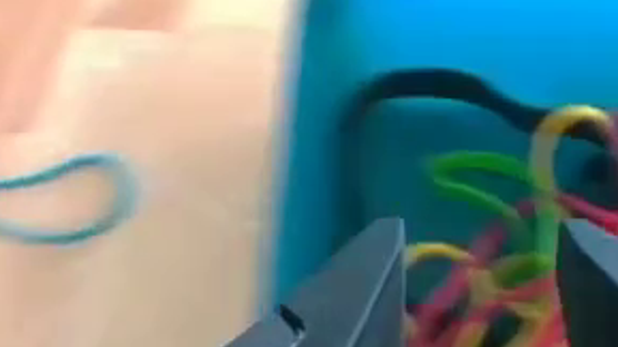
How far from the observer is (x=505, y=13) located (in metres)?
0.207

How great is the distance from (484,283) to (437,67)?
7.7 centimetres

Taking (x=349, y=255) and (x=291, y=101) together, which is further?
(x=291, y=101)

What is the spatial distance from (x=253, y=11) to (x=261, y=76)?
31 millimetres

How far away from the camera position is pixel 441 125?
9.71 inches

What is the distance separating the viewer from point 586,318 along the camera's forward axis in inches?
3.50

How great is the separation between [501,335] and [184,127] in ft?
0.442

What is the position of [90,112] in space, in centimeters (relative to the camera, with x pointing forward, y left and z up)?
(26.8, 7.7, 2.3)

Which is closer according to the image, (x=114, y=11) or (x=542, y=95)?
(x=542, y=95)

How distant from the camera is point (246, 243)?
0.786 ft

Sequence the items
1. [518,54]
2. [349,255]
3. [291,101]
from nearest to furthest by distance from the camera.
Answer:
[349,255], [291,101], [518,54]

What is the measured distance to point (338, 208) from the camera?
23.8 centimetres

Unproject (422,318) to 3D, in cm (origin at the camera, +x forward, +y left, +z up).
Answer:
(19.7, -3.3, -4.1)

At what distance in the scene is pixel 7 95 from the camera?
0.903 ft

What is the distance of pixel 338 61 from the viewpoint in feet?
0.748

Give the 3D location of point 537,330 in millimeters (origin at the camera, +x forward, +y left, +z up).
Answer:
(183, -62, -43)

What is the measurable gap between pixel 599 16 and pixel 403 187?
8.6 cm

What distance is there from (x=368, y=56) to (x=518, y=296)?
9.2 cm

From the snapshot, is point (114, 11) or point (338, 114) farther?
point (114, 11)

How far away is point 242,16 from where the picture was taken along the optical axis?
0.280 m

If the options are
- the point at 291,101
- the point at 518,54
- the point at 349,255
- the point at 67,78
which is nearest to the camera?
the point at 349,255

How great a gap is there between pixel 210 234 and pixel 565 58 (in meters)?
0.132

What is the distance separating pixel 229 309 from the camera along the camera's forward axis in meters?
0.231
